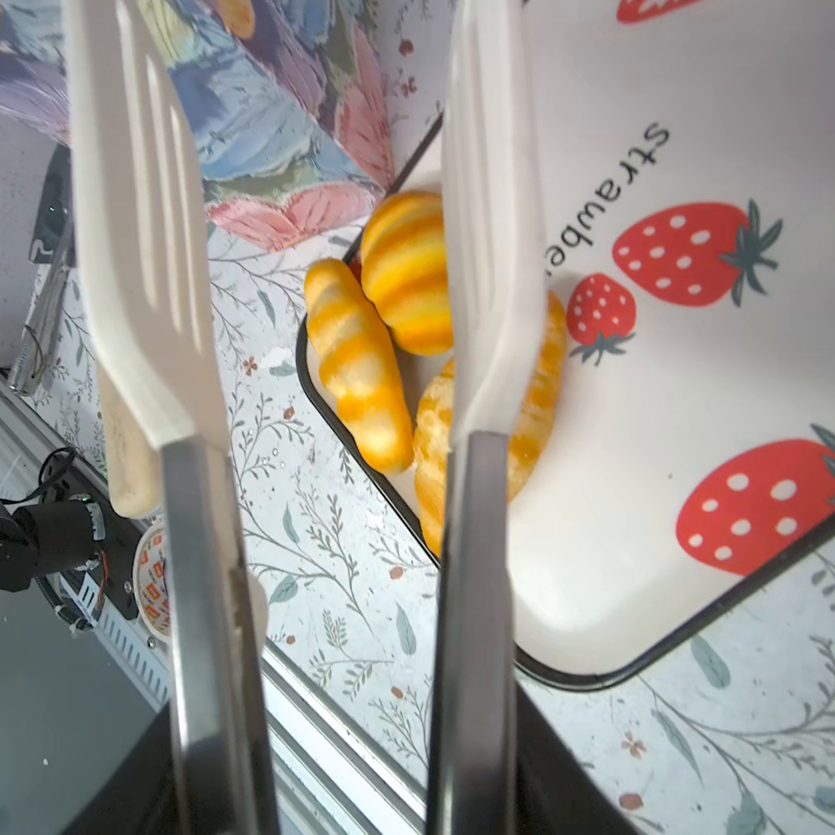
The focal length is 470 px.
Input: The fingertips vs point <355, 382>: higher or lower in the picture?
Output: In the picture, the fingertips appear lower than point <355, 382>.
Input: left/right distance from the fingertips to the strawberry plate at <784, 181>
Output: To be in line with the strawberry plate at <784, 181>, the fingertips should slide 19.4 cm right.
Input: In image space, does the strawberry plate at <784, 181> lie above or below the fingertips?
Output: The strawberry plate at <784, 181> appears above the fingertips in the picture.
